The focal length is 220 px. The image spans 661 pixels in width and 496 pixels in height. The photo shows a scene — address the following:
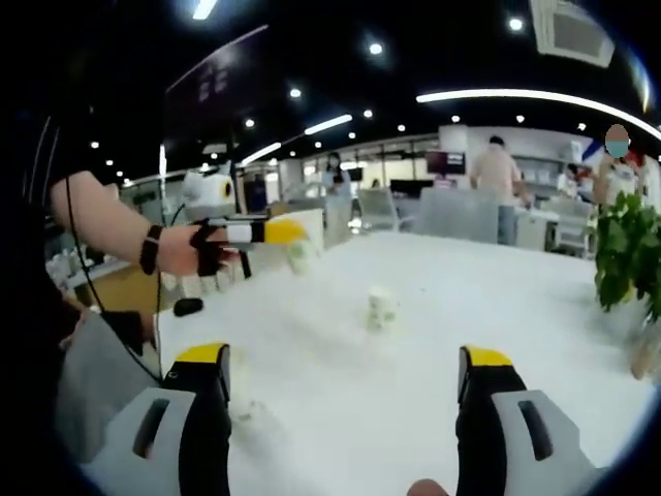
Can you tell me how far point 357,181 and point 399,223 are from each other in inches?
116.71

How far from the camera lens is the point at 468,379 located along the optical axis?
70mm

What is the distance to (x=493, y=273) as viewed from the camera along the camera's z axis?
579 millimetres

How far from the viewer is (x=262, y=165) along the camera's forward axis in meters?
5.47

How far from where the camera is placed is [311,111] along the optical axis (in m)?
3.92

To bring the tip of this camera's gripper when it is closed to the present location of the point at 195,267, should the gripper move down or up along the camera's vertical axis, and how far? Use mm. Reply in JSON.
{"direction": "up", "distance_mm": 32}

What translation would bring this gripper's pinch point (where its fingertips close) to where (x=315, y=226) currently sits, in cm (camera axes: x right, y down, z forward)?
(-4.6, -8.8, 16.0)

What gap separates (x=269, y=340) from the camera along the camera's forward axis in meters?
0.39

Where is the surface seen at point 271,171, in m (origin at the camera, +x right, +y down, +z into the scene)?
(-1.963, -2.242, 5.600)

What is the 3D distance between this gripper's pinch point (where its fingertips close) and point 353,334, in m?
0.29

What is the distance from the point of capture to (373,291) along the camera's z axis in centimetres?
38.1

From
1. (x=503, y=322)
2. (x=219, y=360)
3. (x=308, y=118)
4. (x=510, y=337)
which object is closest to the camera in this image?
(x=219, y=360)

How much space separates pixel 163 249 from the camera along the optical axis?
229 millimetres

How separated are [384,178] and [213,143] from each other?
474.1 cm

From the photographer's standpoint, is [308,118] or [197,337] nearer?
[197,337]

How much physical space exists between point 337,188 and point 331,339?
2927 mm

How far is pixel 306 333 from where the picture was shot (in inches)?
16.09

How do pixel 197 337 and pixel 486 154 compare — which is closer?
pixel 197 337

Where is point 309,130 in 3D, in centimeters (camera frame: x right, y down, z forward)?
(-76.6, -287.0, 461.0)

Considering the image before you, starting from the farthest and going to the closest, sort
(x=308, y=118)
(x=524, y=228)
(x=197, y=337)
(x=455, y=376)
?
1. (x=308, y=118)
2. (x=524, y=228)
3. (x=197, y=337)
4. (x=455, y=376)

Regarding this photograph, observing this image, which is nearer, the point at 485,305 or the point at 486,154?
the point at 485,305

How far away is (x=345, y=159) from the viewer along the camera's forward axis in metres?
6.15

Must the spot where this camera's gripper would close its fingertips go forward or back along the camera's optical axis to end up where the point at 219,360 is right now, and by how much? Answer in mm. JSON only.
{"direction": "back", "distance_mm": 45}

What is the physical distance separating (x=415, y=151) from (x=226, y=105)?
579.2 centimetres

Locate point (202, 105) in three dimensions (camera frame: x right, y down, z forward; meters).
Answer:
(-0.483, -0.507, 0.520)

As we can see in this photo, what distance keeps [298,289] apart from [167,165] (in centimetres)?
630.8

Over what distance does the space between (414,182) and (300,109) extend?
10.275ft
